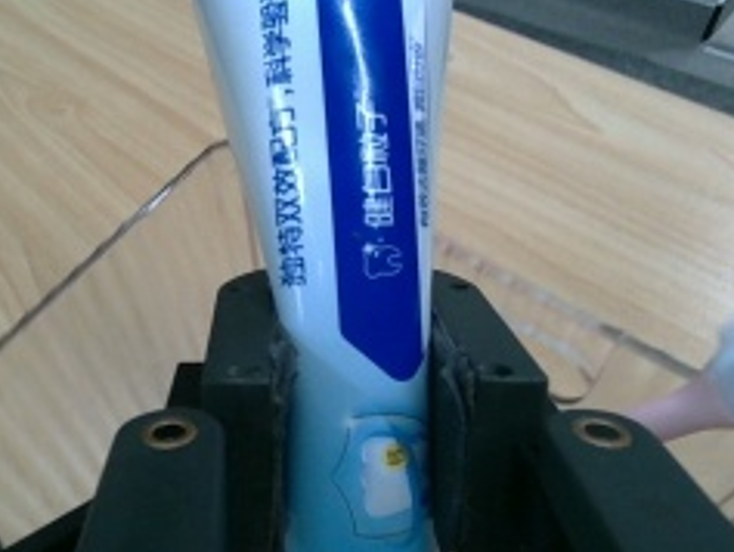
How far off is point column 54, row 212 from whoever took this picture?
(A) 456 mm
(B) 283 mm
B
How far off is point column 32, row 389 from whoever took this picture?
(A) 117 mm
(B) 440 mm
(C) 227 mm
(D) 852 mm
C
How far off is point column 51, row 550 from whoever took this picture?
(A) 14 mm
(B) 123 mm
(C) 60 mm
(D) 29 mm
C
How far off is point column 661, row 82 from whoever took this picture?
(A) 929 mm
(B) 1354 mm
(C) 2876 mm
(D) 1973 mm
B
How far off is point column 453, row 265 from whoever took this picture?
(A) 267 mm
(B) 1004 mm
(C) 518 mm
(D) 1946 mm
A
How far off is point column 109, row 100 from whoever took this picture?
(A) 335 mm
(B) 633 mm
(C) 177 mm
A
